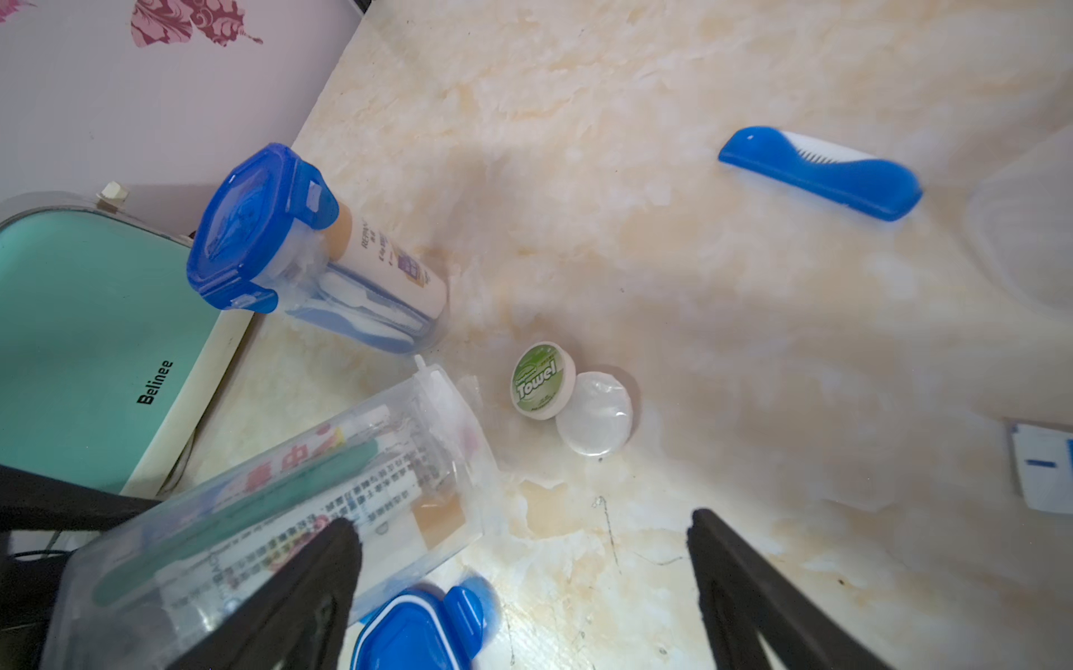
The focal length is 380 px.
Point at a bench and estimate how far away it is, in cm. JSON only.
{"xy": [726, 347], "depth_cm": 20.8}
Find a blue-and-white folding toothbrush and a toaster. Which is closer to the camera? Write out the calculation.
Blue-and-white folding toothbrush: pixel (819, 174), depth ≈ 20.9 cm
Toaster: pixel (86, 347), depth ≈ 33.2 cm
Depths: 20.9 < 33.2
Answer: blue-and-white folding toothbrush
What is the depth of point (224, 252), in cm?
19.4
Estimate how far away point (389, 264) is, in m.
0.253
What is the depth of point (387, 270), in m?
0.252
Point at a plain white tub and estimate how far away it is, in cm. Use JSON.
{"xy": [596, 411], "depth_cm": 22.1}
